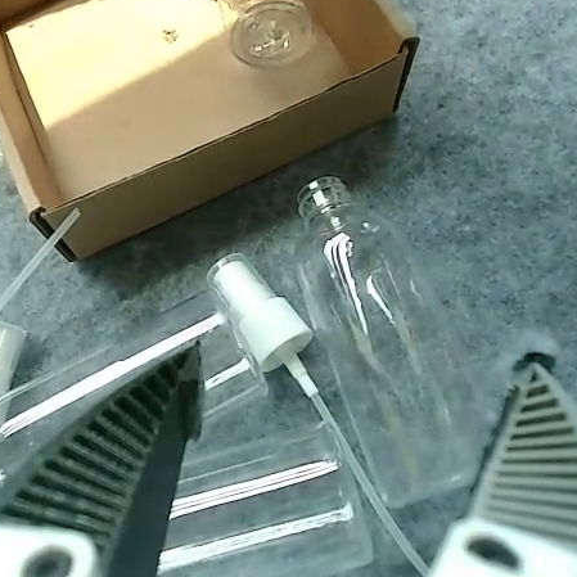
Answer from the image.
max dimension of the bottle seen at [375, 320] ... 0.122 m
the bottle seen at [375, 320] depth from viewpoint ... 0.213 m
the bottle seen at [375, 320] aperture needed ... 0.042 m
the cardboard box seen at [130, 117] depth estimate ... 0.263 m
